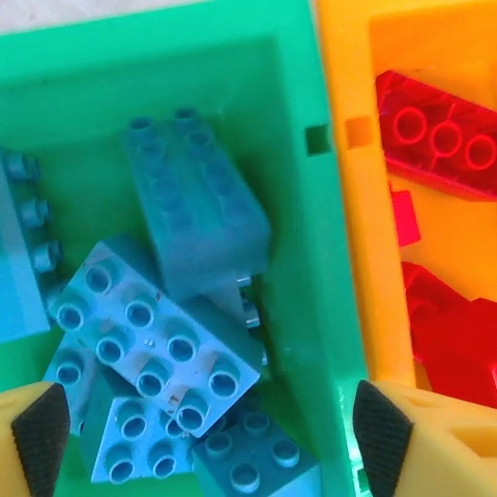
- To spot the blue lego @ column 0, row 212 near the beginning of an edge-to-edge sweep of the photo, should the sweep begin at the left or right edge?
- left
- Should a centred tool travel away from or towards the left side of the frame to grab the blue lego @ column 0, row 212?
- towards
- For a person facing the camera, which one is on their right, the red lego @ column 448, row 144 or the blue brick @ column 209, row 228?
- the blue brick
